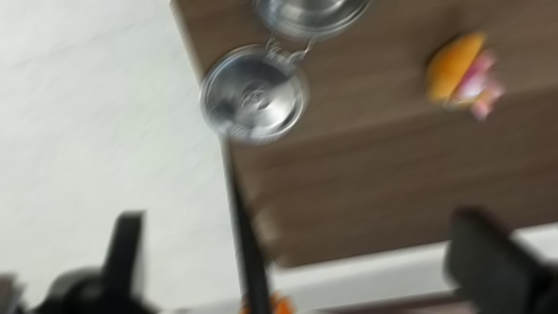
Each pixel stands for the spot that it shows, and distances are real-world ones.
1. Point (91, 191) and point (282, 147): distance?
1084 millimetres.
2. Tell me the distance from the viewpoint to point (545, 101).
557 millimetres.
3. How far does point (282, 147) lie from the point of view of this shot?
589 millimetres.
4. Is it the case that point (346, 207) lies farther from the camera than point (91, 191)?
No.
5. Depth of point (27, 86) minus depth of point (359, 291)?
-429 millimetres.
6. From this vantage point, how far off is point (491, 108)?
562 millimetres.
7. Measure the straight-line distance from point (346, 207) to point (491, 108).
176 millimetres.
